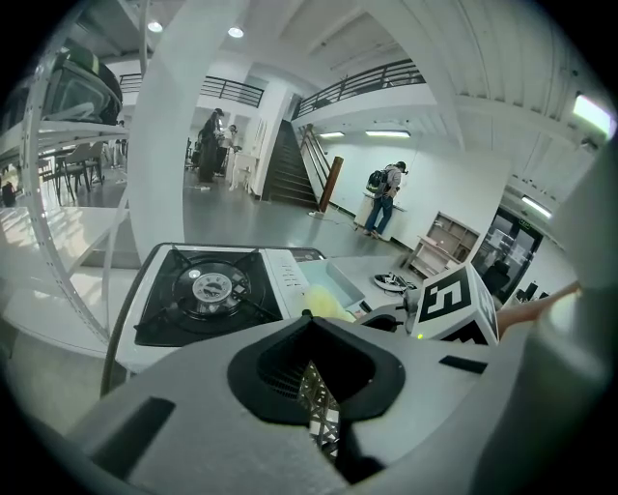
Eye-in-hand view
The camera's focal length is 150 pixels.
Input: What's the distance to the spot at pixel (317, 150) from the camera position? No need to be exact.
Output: roughly 3.8 meters
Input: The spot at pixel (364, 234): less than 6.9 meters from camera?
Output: yes
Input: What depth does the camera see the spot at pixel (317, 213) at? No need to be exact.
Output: roughly 3.1 meters
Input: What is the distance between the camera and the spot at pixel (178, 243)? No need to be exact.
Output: roughly 0.4 meters
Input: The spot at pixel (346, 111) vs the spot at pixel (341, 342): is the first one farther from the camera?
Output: yes
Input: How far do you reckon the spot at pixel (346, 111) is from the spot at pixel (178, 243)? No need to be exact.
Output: roughly 4.2 meters
